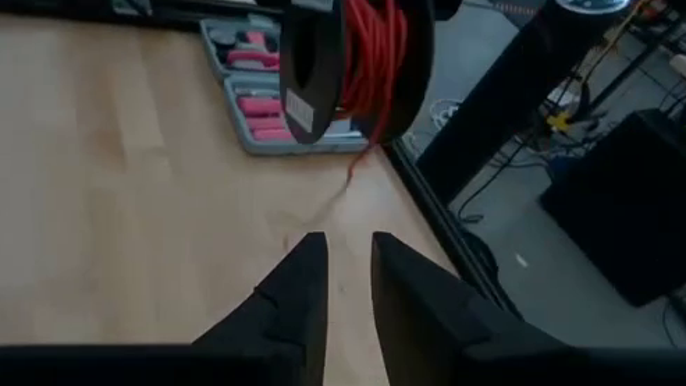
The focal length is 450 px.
Gripper-view vertical move to the small black spool at (354,46): up
camera depth of the small black spool at (354,46) (cm): 14.8
the small black spool at (354,46) offset from gripper (L/R) (cm; use signs: + is right): 0.5
